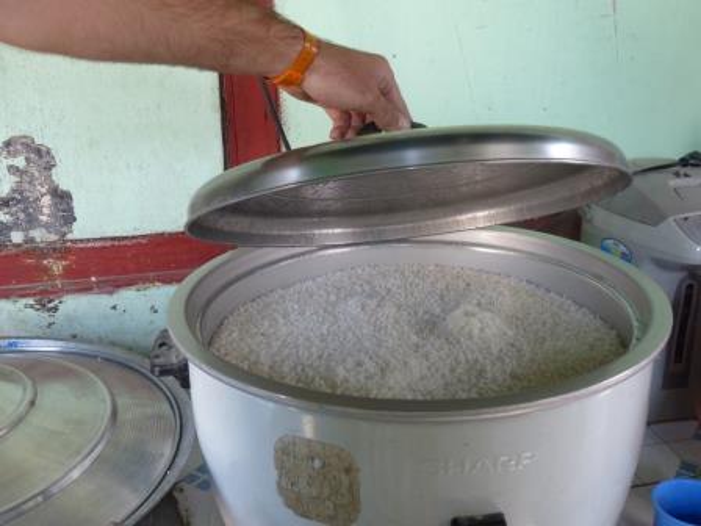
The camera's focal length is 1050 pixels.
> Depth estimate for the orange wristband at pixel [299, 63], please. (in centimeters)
roughly 107.7 cm
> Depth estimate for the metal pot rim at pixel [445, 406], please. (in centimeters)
roughly 89.7 cm
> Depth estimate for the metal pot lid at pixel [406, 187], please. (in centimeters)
roughly 106.0 cm
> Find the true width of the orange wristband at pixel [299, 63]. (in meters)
roughly 0.016 m
